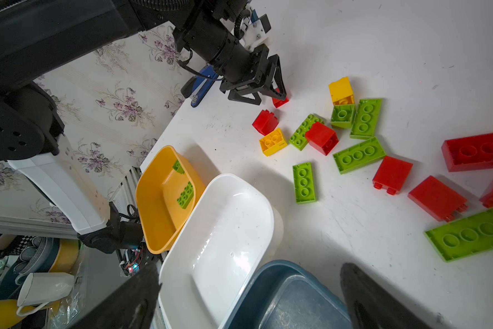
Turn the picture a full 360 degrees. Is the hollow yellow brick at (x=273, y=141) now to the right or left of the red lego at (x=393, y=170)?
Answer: left
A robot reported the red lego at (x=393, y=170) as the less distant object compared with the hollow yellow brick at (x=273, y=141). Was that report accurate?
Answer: yes
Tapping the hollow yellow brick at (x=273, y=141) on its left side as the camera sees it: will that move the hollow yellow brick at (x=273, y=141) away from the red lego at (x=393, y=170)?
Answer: no
